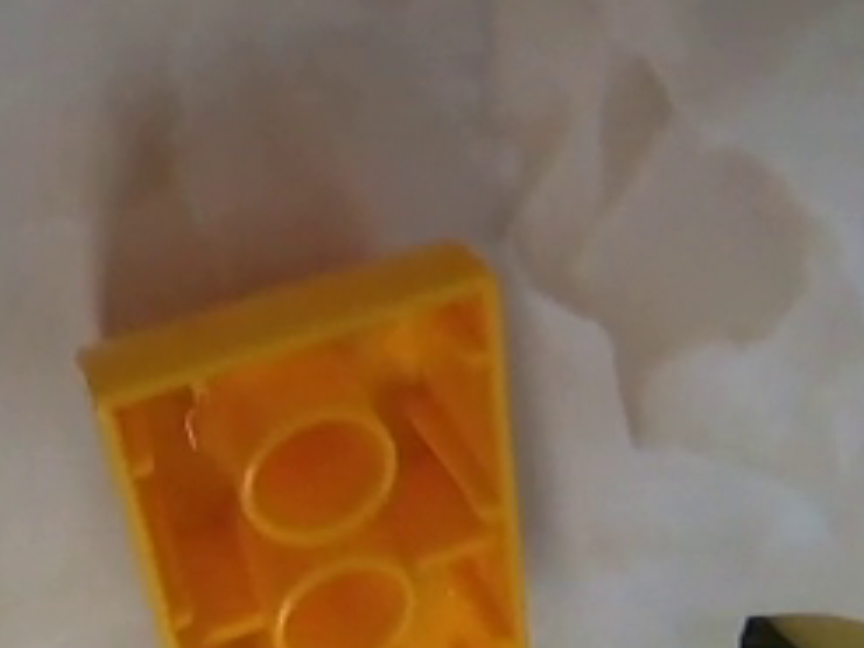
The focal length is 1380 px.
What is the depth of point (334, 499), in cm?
11.2
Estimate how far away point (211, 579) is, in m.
0.114
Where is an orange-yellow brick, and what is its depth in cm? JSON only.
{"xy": [309, 439], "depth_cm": 11.0}
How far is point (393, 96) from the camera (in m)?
0.121
